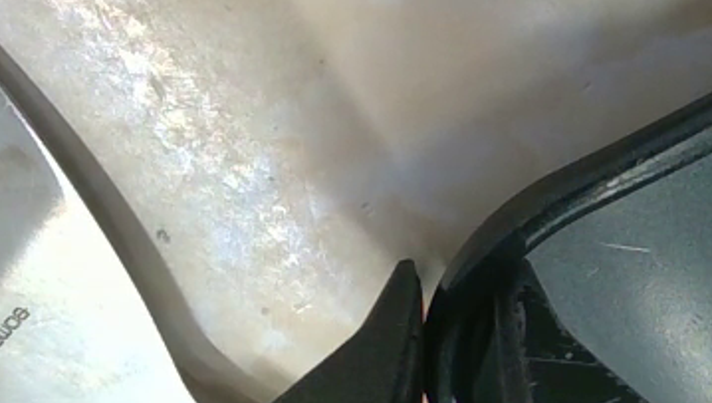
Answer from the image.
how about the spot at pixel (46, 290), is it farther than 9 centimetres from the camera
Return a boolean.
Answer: True
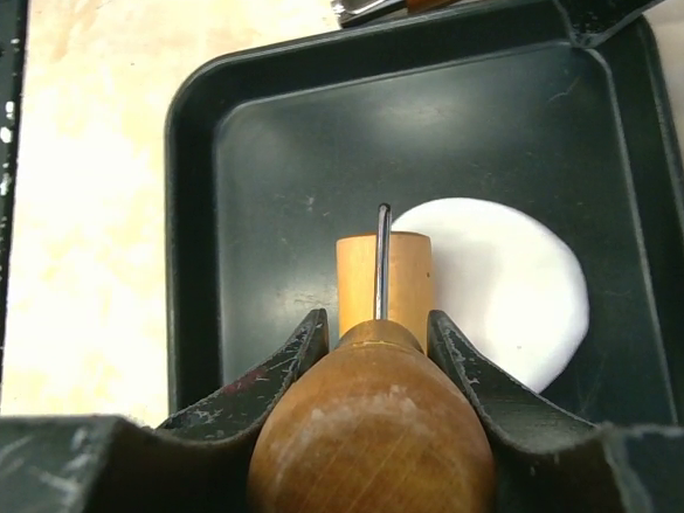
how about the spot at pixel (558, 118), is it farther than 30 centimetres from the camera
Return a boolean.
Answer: False
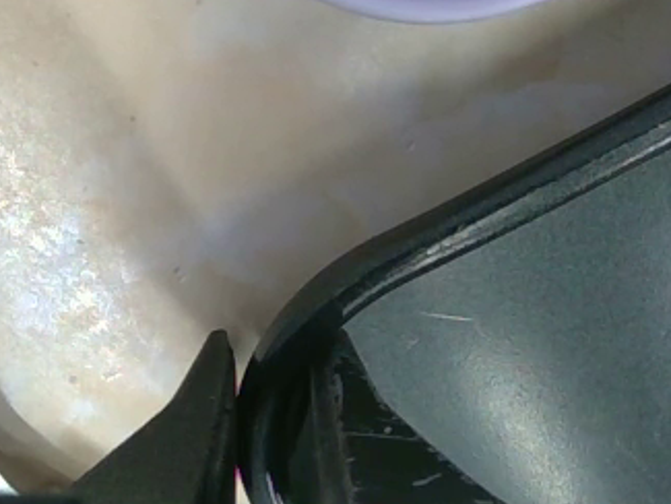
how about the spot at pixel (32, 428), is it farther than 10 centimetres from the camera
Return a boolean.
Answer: True
